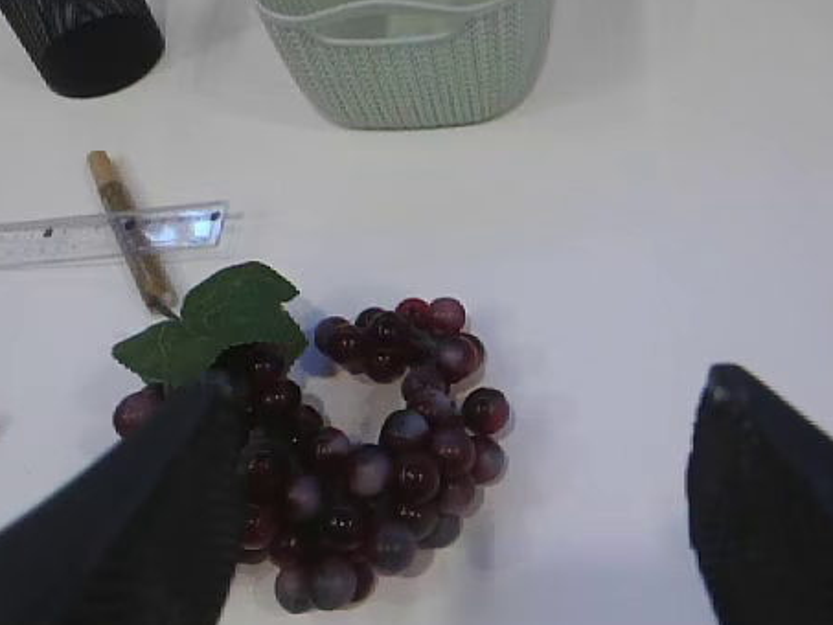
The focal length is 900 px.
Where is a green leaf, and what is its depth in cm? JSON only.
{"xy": [234, 307], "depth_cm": 36.1}
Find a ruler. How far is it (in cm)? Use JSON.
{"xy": [57, 239], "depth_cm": 48.6}
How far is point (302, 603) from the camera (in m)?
0.327
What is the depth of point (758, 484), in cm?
9.6
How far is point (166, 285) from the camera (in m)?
0.451
